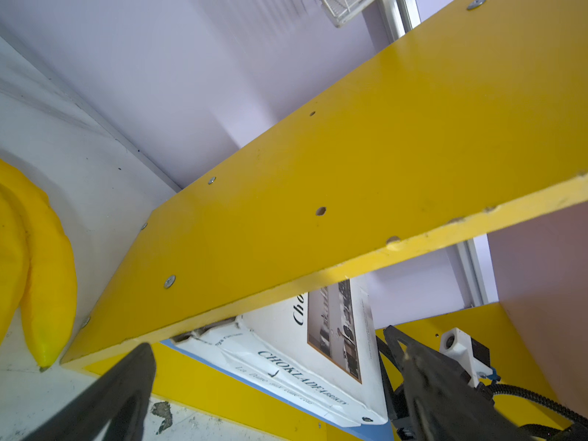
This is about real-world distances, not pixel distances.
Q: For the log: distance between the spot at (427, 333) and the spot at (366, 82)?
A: 50.4 cm
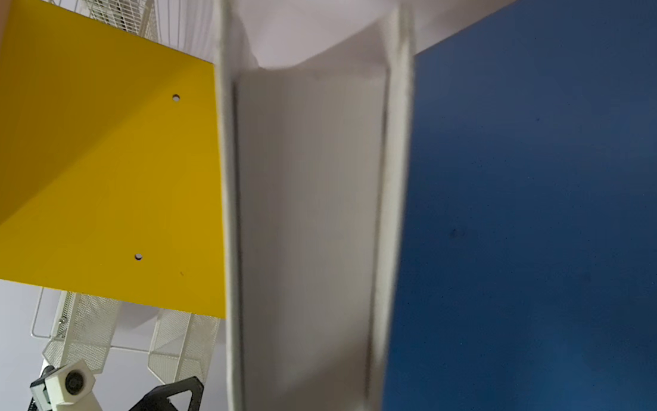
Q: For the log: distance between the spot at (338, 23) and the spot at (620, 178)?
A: 37.6 cm
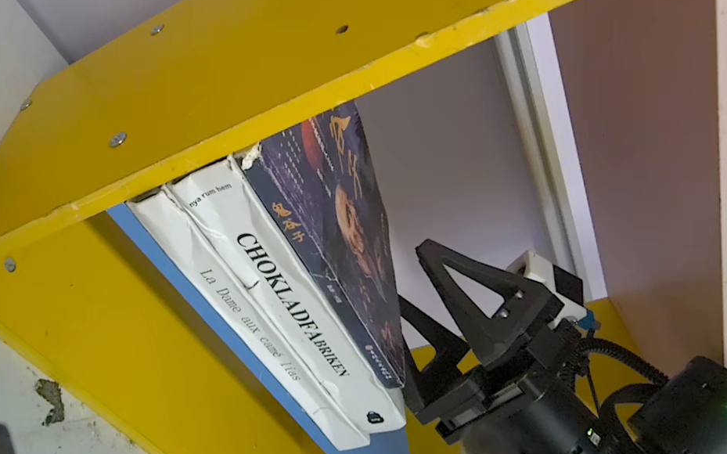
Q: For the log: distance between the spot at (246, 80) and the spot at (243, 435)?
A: 41.8 cm
